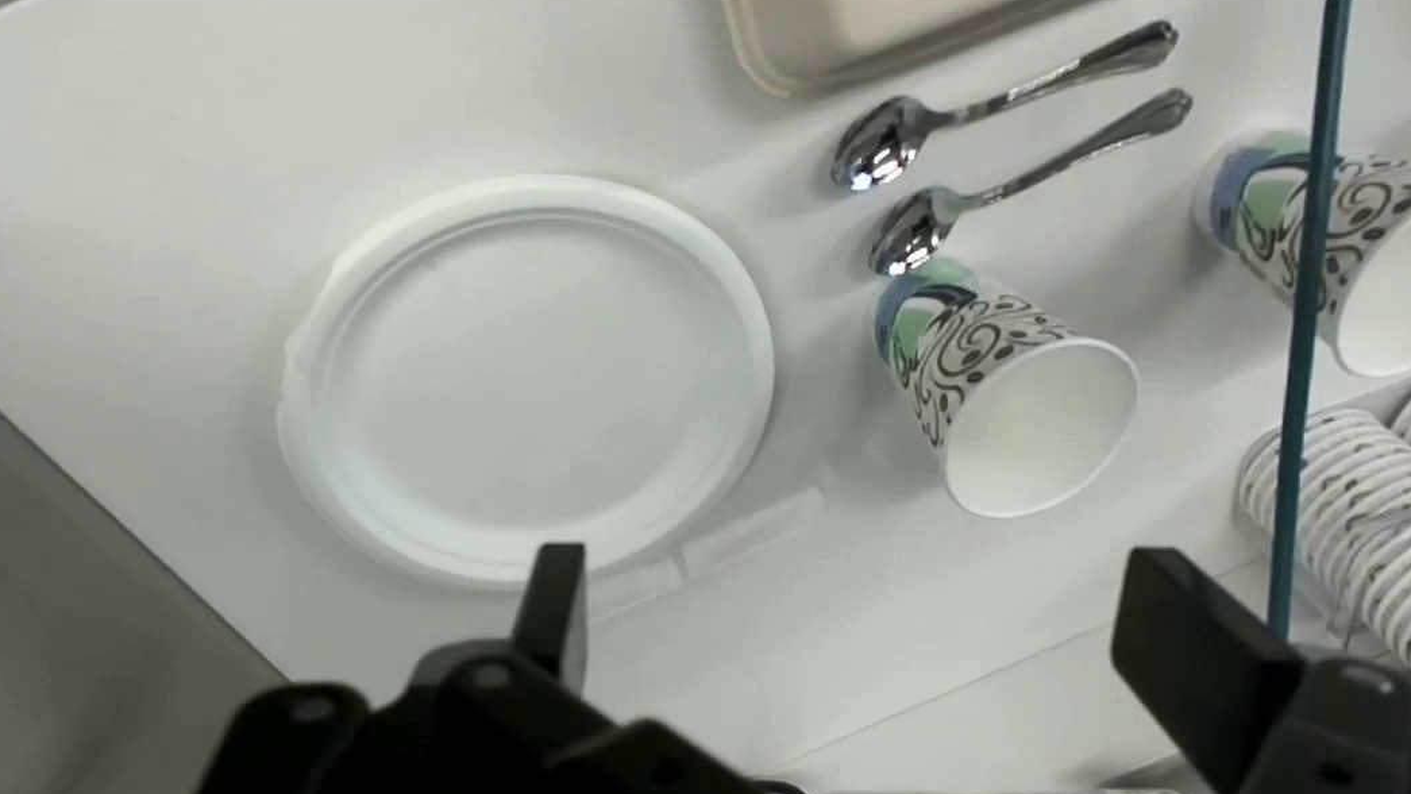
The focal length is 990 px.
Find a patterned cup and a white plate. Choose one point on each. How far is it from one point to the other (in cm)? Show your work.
Patterned cup: at (1018, 390), depth: about 39.5 cm
White plate: at (532, 366), depth: about 45.9 cm
Gap in the image plane: about 20.3 cm
Depth gap = 45.9 - 39.5 = 6.4 cm
Straight-line distance = sqrt(gap in the image plane^2 + depth gap^2) = sqrt(20.3^2 + 6.4^2) = 21.3 cm
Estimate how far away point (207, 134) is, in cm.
36.7
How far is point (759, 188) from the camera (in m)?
0.43
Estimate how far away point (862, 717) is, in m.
0.70
